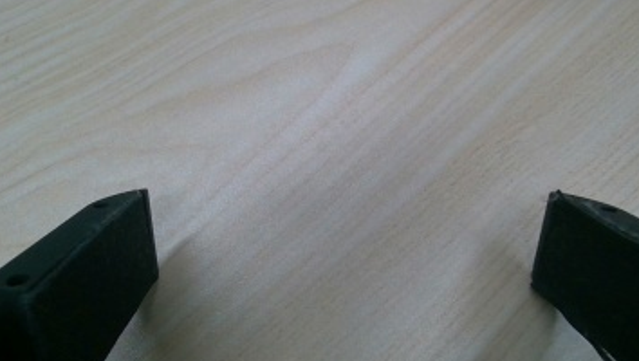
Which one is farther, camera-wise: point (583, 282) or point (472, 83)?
point (472, 83)
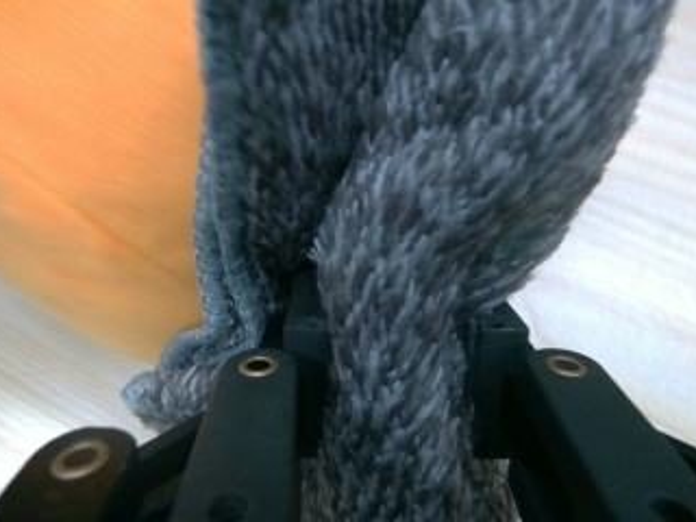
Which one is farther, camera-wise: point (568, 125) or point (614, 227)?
point (614, 227)
